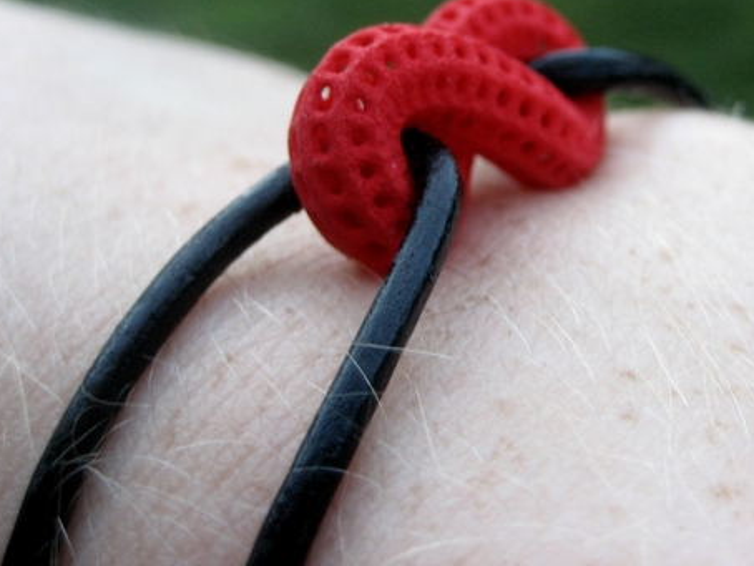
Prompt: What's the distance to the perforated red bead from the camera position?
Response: I'd say 9.9cm.

